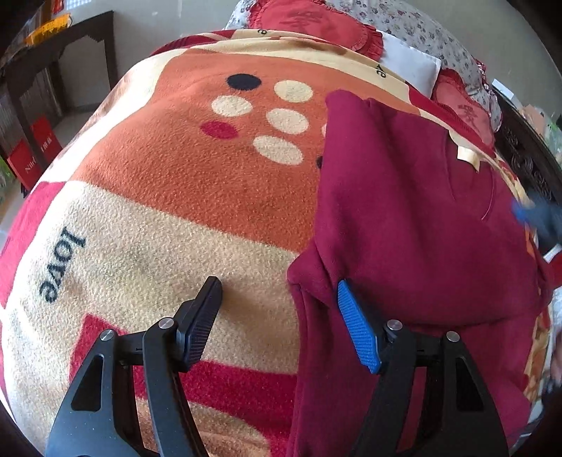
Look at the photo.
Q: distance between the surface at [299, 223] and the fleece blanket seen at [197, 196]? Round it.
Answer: around 0.07 meters
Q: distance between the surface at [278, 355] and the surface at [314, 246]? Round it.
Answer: around 0.07 meters
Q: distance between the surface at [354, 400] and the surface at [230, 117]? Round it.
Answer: around 0.23 meters
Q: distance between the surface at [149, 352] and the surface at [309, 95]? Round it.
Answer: around 0.23 meters
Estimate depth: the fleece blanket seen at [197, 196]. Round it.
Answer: around 0.13 meters
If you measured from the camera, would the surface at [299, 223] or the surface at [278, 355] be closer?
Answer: the surface at [278, 355]
